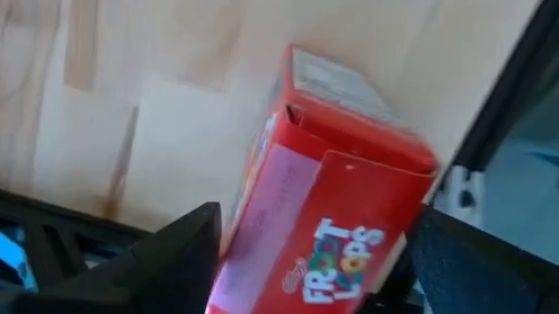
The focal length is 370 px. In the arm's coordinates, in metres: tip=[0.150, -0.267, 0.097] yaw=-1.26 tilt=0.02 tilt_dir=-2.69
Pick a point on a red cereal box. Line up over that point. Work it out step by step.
Red cereal box: at (345, 216)
Where the gripper would land: (319, 220)
Gap right in the image ≈ 0.006 m
Gap up in the image ≈ 0.008 m
Image right, in the arm's axes = (cos(yaw), sin(yaw)) = (cos(-1.26), sin(-1.26)) = (0.306, -0.952)
Image up, in the arm's axes = (-sin(yaw), cos(yaw)) = (0.952, 0.306)
Move = gap right × image right + gap up × image up = 0.006 × (0.306, -0.952) + 0.008 × (0.952, 0.306) = (0.009, -0.003) m
Target = tip + move = (0.150, -0.267) + (0.009, -0.003) = (0.159, -0.270) m
Length of the move = √(0.009² + (-0.003)²) = 0.009 m
Lined up to begin with (within 0.02 m)? 0.009 < 0.02, so yes
